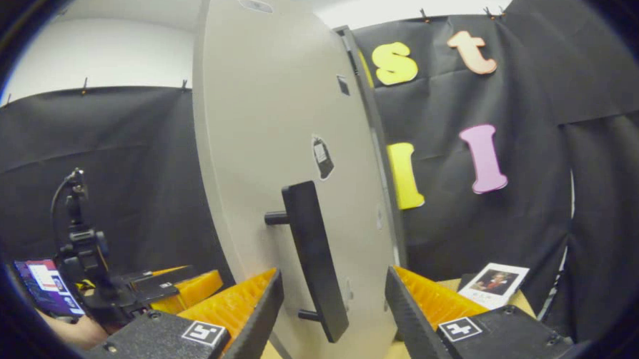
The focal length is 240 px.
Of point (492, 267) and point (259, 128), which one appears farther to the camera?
point (492, 267)

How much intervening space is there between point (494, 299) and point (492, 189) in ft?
1.573

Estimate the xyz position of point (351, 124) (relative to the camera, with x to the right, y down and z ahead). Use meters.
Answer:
(0.050, -0.100, 0.353)

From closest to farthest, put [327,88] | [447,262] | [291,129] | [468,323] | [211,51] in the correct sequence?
[468,323] < [211,51] < [291,129] < [327,88] < [447,262]

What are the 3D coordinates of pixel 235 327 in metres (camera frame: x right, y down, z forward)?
(-0.037, 0.073, 0.075)

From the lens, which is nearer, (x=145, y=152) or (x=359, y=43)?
(x=145, y=152)

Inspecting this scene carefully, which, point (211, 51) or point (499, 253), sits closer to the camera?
point (211, 51)

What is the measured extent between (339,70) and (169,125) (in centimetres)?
65.1

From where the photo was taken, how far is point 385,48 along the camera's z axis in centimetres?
85.5

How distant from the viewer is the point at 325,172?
0.255 metres

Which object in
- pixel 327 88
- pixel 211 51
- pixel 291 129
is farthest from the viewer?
pixel 327 88

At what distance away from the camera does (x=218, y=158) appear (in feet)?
0.451

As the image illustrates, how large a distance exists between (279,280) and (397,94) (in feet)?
3.057

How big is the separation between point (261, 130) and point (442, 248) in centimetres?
85.5

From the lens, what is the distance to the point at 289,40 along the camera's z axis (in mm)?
247

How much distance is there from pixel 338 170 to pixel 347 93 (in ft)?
0.600

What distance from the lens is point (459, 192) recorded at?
0.746 metres

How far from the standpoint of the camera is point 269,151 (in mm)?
182

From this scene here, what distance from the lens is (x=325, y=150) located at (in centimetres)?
26.5

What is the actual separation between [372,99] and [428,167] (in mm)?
506

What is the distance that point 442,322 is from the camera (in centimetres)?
7.0

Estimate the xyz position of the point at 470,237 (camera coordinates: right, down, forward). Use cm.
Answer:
(58.0, 25.0, 71.5)

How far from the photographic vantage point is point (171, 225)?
65.0 centimetres
